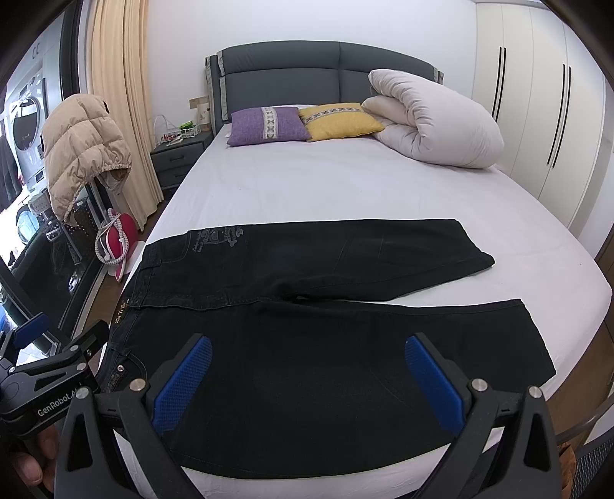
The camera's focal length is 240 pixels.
At what distance from the camera does point (113,217) appear in meters? No need to be exact.
1.09 metres
Which is at less depth: point (311,149) or point (129,137)?
point (311,149)
Could you work out the distance between point (311,149) and point (129,137) in meters? No need to be exact.
1.43 metres
what's the gap in depth from point (409,436) to point (245,337)
Use meters. No need to be exact.
0.09 metres
how far is point (140,225) from point (173,174) in real life
Use meters. No need to be exact.
0.53 metres
For this image, determine the depth of point (173,174). Use meters. No need to be exact.
1.69 metres
